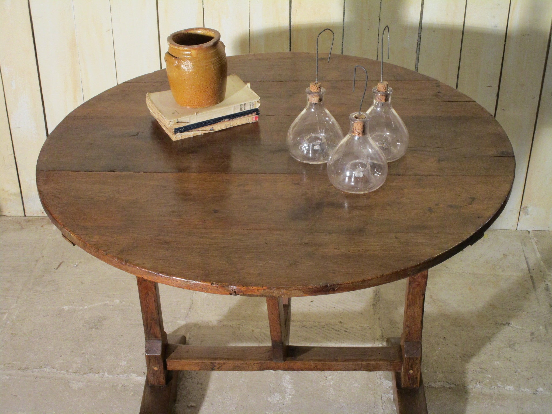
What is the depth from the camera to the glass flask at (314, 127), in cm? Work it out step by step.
Edges: (314, 82), (314, 163)
Physical size across the view ≈ 16.1 cm
Size in pixels = 163 - 82 = 81 px
Focal length ≈ 570 px
Distance from the camera = focal length × physical size / size in pixels = 570 × 16.1 / 81 = 113.3 cm
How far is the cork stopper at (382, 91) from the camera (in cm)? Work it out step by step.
Edges: (382, 80), (382, 102)
Physical size across the view ≈ 4.2 cm
Size in pixels = 102 - 80 = 22 px
Distance from the camera = focal length × physical size / size in pixels = 570 × 4.2 / 22 = 108.8 cm
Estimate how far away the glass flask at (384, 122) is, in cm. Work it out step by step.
Edges: (373, 87), (400, 158)
Physical size across the view ≈ 14.9 cm
Size in pixels = √((400 - 373)² + (158 - 87)²) = 76 px
Distance from the camera = focal length × physical size / size in pixels = 570 × 14.9 / 76 = 111.8 cm
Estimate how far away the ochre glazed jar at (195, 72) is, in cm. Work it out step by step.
Edges: (195, 27), (195, 107)
Physical size across the view ≈ 16.8 cm
Size in pixels = 107 - 27 = 80 px
Distance from the camera = focal length × physical size / size in pixels = 570 × 16.8 / 80 = 119.7 cm
